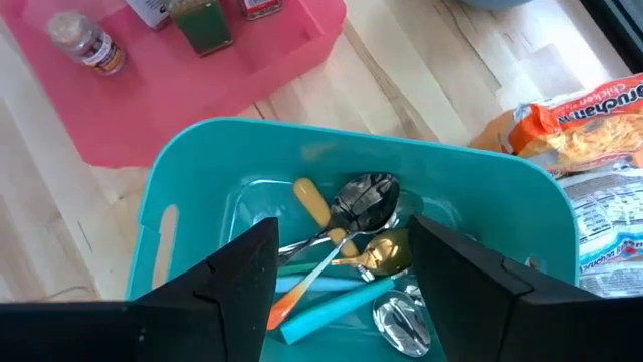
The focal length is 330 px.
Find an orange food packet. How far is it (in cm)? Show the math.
Location: (575, 131)
Opposite edges: (555, 98), (562, 172)
Size in pixels = sqrt((562 - 555)**2 + (172 - 98)**2) = 74 px
Actual size ~ 5.6 cm
Depth = focal length * actual size / size in pixels = 330 * 5.6 / 74 = 25.0 cm
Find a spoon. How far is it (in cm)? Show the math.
Location: (398, 318)
Opposite edges: (384, 337), (420, 313)
Size in pixels = sqrt((420 - 384)**2 + (337 - 313)**2) = 43 px
Actual size ~ 3.9 cm
Depth = focal length * actual size / size in pixels = 330 * 3.9 / 43 = 29.9 cm
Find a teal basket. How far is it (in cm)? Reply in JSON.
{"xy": [231, 164], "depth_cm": 28.1}
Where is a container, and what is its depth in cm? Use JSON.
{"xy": [175, 88], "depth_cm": 33.7}
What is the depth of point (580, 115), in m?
0.239
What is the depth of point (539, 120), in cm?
23.2
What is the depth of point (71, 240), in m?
0.320
